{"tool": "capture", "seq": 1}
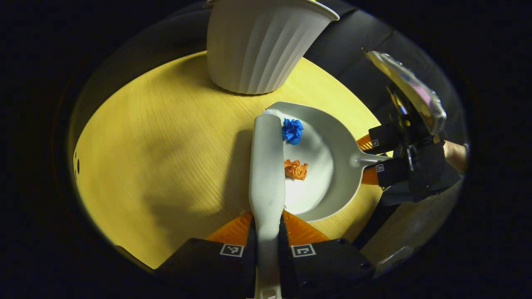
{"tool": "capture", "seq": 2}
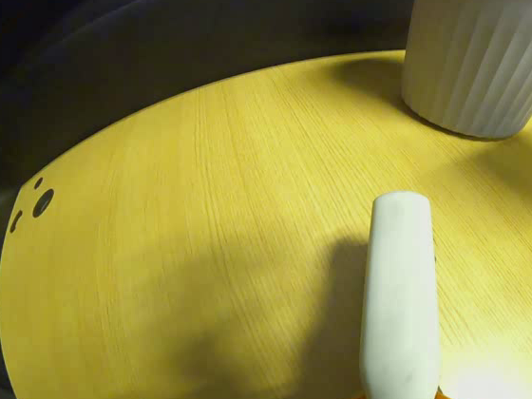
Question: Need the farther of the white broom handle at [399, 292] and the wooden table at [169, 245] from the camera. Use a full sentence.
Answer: Depth comparison of the white broom handle at [399, 292] and the wooden table at [169, 245]: the farther is the wooden table.

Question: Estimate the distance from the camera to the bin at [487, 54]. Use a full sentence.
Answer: The camera depth at the bin at [487, 54] is 19.1 cm.

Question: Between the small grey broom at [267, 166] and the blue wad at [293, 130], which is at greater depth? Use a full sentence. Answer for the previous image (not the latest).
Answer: Of the small grey broom at [267, 166] and the blue wad at [293, 130], the one sitting further away is the blue wad.

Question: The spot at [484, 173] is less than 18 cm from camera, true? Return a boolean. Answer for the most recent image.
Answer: False

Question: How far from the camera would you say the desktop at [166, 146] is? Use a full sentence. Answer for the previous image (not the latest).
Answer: The depth of the desktop at [166, 146] is 18.3 cm.

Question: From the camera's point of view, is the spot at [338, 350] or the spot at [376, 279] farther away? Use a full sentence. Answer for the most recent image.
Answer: For the spot at [376, 279] versus the spot at [338, 350], the deeper object is the spot at [338, 350].

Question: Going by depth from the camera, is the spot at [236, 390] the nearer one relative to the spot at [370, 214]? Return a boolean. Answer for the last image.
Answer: True

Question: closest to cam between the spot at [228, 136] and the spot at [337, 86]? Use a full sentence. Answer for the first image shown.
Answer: Between the spot at [228, 136] and the spot at [337, 86], the one that comes first in depth is the spot at [228, 136].

